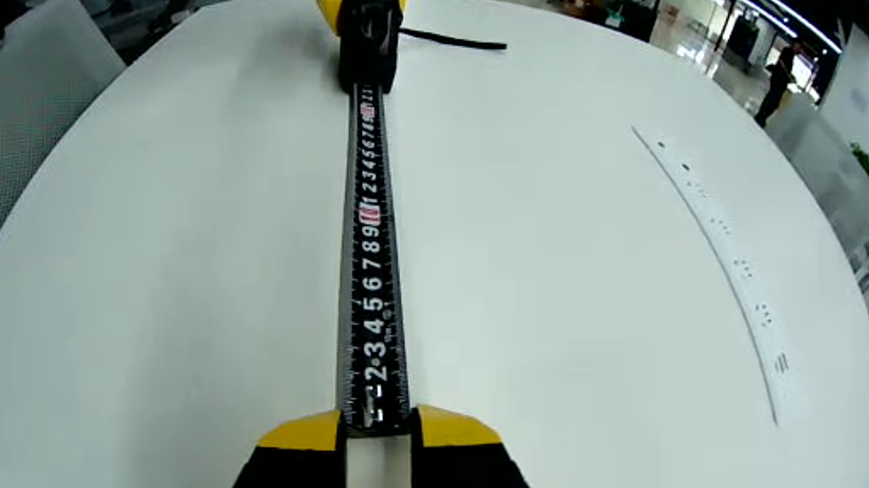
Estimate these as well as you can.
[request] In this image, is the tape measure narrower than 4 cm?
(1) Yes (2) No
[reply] 1
